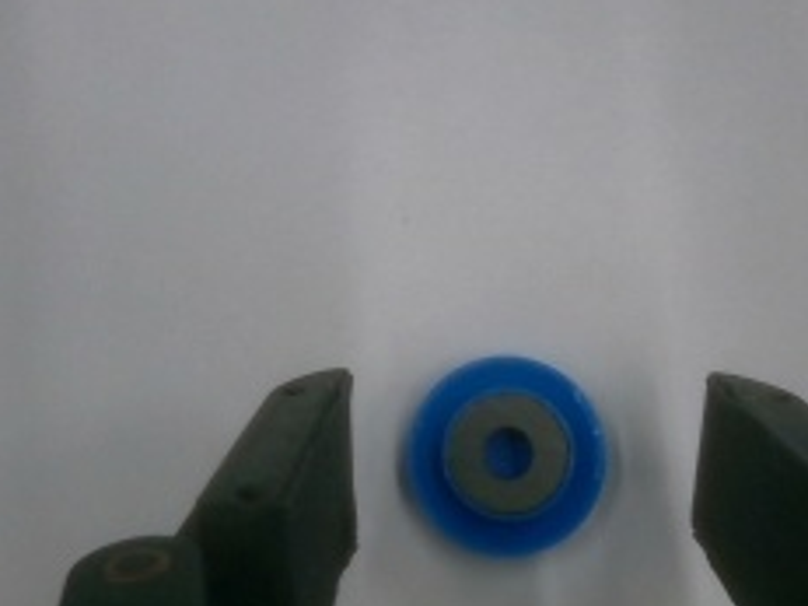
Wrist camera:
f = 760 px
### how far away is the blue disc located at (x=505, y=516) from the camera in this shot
4.5 in.

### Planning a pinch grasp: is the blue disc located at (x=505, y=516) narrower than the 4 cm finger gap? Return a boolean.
True

